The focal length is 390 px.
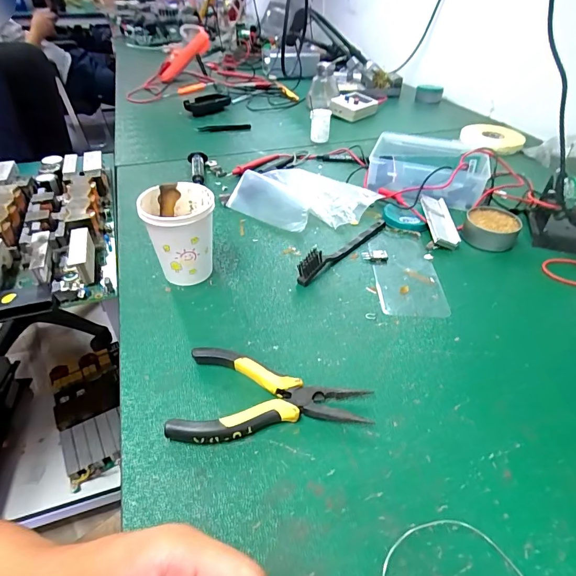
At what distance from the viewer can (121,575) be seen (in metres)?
0.17

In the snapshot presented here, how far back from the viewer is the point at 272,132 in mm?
815

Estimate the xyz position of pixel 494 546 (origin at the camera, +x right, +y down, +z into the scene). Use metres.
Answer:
(0.128, 0.160, 0.240)

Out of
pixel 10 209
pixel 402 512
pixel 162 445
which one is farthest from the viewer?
pixel 10 209

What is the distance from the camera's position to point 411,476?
272 mm

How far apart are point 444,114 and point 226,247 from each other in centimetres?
74.6

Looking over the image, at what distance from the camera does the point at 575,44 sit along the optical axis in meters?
0.63

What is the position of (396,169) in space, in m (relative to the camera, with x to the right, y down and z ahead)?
(0.161, -0.176, 0.576)

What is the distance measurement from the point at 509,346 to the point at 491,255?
152mm

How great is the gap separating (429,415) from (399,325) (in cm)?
9.7

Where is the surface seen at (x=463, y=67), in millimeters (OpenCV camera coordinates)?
(415, -521, 916)

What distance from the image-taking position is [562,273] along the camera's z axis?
447 mm

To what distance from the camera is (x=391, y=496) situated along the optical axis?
0.26 meters

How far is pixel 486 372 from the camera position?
1.123 ft

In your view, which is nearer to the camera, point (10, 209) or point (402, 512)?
point (402, 512)

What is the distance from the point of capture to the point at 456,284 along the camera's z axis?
432 mm

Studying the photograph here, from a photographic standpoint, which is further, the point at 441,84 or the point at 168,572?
the point at 441,84

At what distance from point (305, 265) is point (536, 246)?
0.30 m

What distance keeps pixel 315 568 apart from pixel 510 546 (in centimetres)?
12.2

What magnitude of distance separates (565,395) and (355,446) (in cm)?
18.9

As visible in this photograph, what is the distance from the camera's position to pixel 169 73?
3.615 feet

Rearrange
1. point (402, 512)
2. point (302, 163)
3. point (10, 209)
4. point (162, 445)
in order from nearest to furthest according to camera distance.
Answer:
1. point (402, 512)
2. point (162, 445)
3. point (10, 209)
4. point (302, 163)

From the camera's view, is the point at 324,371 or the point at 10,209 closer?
the point at 324,371
